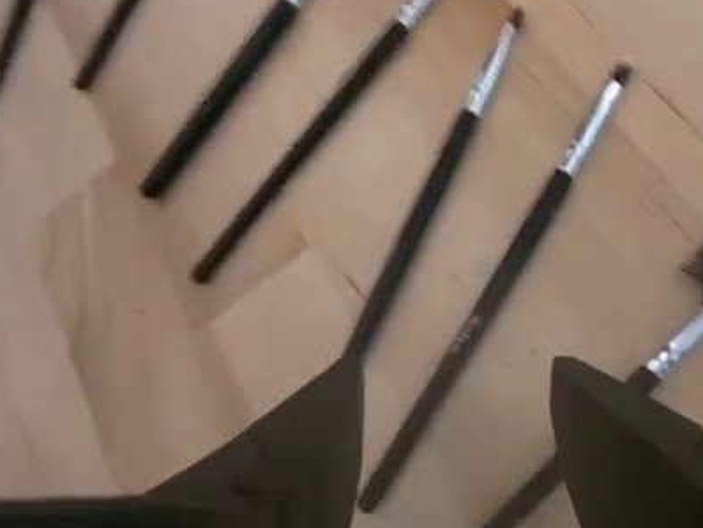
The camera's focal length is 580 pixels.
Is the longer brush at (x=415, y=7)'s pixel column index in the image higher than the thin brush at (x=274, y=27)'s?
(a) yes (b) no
a
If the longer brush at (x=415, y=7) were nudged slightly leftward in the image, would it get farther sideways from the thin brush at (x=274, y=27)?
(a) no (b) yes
a
